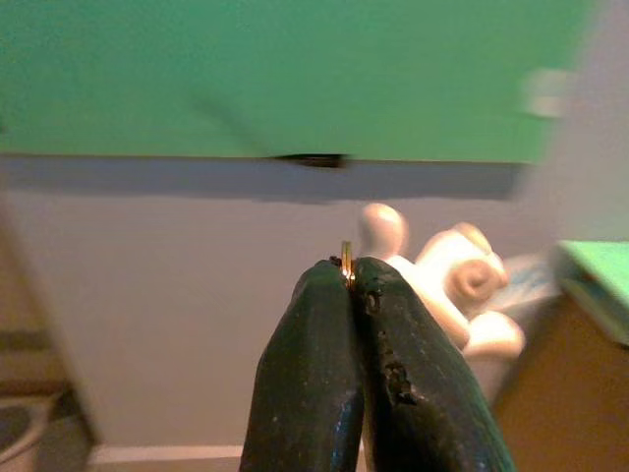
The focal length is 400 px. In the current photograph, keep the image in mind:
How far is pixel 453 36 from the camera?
0.371m

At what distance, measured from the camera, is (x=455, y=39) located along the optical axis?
14.64 inches

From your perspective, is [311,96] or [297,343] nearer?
[297,343]

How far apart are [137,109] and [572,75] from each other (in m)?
0.441

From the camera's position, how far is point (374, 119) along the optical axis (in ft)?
1.344

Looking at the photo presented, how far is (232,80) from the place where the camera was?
38.8 centimetres

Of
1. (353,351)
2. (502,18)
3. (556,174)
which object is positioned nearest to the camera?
(353,351)

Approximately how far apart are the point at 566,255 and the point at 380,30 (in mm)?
394

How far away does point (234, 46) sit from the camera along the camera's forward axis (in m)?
0.373

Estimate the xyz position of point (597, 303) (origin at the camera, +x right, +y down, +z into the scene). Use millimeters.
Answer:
(355, 89, 493)

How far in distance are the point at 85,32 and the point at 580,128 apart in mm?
518

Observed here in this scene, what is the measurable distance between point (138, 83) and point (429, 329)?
41.0cm

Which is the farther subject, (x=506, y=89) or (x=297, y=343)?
(x=506, y=89)

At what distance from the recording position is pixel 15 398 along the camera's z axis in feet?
2.806

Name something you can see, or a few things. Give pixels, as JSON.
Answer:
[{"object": "cream plush keychain", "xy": [447, 286]}, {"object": "small gold key ring", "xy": [346, 260]}]

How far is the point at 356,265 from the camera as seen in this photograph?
0.280 feet

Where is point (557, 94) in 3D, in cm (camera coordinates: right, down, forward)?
(24.8, -14.1, 40.1)

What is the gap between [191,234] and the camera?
0.498m
